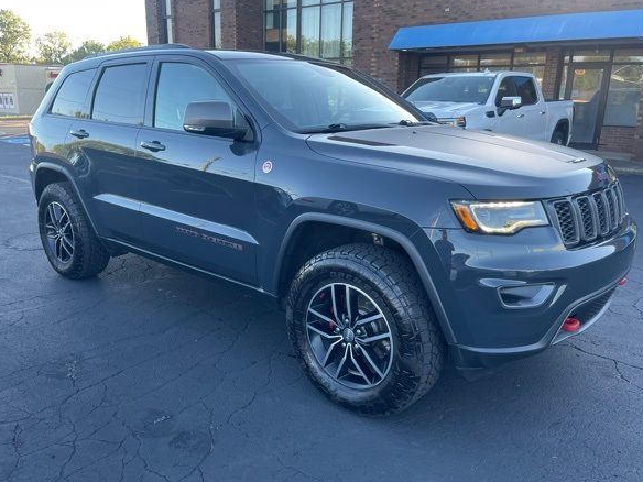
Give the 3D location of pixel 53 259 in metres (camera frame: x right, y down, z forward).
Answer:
(-2.45, 0.17, 5.16)

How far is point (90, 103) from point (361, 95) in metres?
2.22

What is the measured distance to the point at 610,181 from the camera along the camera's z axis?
10.5 ft

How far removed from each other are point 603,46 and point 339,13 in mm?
10289

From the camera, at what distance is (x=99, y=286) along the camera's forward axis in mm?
4937

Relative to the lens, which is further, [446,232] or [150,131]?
[150,131]

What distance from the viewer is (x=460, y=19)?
16302 mm

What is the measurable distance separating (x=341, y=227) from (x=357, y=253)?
23cm

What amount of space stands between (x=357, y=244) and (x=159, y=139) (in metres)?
1.70

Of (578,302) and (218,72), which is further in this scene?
(218,72)

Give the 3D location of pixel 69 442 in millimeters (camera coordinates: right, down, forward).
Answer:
(-1235, 992, 2783)

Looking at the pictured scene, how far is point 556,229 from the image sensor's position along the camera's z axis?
264cm

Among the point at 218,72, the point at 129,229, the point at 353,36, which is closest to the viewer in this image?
the point at 218,72

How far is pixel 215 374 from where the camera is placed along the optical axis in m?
3.46

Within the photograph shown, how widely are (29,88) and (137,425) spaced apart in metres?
52.4

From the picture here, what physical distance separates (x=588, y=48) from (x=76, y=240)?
1509 cm

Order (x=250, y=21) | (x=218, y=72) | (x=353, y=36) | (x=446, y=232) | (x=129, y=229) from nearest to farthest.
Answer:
(x=446, y=232)
(x=218, y=72)
(x=129, y=229)
(x=353, y=36)
(x=250, y=21)

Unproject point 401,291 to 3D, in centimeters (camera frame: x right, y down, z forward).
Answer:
(38, 24, 273)

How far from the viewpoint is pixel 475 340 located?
260cm

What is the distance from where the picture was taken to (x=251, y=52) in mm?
4020

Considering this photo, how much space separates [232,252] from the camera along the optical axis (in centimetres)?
345

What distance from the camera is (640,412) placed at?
3.07 m

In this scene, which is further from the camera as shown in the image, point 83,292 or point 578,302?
point 83,292
